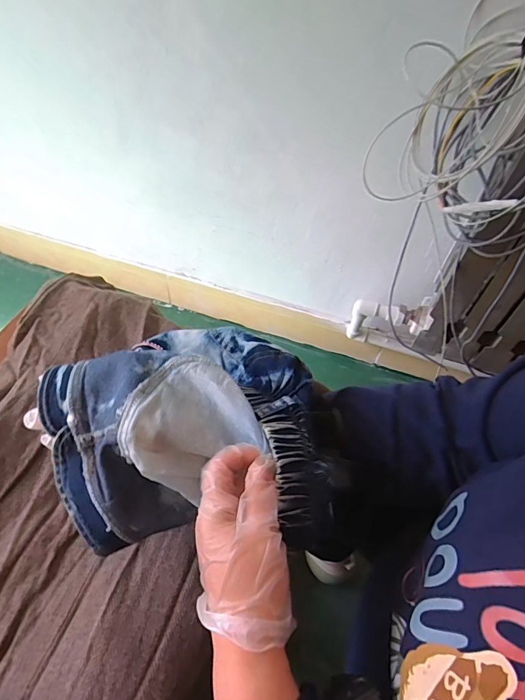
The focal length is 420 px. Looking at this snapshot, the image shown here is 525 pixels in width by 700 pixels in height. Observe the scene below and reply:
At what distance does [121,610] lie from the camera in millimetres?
391

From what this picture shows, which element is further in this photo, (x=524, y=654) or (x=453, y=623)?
(x=453, y=623)

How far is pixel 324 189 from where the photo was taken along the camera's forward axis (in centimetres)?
85.6

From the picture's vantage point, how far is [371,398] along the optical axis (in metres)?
0.387

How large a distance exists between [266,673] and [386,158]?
60.0 cm

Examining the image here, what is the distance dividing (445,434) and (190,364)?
228 mm

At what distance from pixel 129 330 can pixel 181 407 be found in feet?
1.126

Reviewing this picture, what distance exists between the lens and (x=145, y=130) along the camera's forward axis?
89.4 centimetres

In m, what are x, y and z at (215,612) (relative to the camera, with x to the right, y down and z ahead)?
(-0.031, 0.174, 0.261)

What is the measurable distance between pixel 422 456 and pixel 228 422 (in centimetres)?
17.5

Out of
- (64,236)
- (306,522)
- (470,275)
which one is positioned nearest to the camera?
(306,522)

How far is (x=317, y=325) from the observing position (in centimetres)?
110.4

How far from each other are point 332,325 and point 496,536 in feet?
2.802

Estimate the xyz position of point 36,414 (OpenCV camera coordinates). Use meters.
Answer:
(-0.206, 0.059, 0.365)

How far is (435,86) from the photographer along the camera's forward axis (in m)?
0.619

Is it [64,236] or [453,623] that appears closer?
[453,623]

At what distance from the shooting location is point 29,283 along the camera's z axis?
1.270 m

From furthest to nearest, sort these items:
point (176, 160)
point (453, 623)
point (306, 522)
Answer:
point (176, 160) > point (306, 522) > point (453, 623)

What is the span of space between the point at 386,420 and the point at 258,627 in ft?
0.677

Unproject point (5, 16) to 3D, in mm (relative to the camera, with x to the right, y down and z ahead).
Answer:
(-477, -611, 808)

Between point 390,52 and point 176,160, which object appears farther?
point 176,160

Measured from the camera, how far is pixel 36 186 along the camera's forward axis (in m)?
1.133

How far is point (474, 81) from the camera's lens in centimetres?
58.2
